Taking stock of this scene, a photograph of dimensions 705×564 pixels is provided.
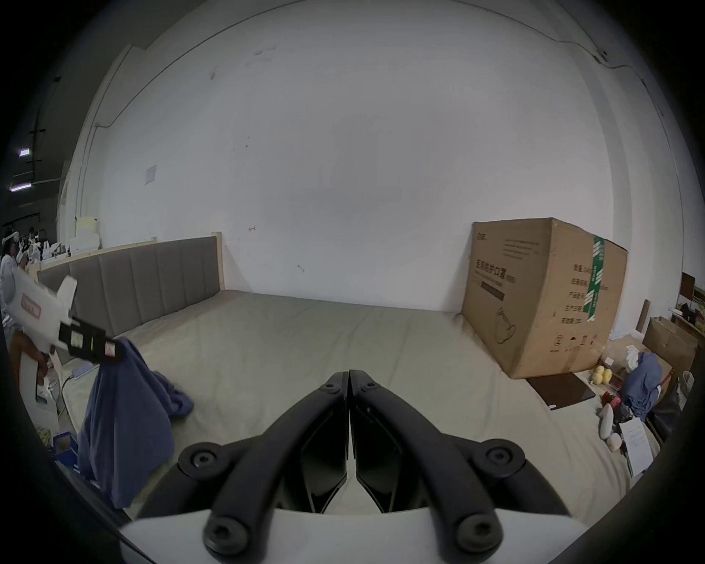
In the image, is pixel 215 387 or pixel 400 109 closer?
pixel 215 387

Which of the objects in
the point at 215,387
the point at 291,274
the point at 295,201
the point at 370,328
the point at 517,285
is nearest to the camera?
the point at 215,387

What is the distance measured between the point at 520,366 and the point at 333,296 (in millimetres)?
950

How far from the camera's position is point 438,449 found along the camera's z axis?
1.78 inches

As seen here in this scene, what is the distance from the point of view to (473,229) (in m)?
0.962

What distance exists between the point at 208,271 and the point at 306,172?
0.833 metres

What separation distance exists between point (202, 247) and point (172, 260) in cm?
24.5

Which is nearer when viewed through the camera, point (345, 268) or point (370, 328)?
point (370, 328)

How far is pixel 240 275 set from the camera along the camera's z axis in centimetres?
122.7

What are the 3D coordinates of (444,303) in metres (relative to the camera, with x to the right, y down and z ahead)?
(0.509, 0.113, 1.077)

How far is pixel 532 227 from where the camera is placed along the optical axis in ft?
1.540

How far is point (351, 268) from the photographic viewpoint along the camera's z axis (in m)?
1.112

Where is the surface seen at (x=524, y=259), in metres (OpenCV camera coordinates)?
(0.549, -0.075, 0.517)

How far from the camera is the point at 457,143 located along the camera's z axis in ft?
2.813

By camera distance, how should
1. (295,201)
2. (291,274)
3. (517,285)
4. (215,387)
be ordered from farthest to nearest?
1. (291,274)
2. (295,201)
3. (517,285)
4. (215,387)

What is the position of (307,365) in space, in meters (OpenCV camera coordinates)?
(-0.133, 0.243, 0.570)

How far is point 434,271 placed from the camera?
104.8cm

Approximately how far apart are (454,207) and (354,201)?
0.524m

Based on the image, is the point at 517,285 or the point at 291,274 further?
the point at 291,274

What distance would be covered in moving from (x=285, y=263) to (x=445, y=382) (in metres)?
0.998

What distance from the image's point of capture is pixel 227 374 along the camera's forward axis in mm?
479

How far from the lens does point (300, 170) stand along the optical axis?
1.024 m

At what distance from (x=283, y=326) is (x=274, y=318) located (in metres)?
0.101
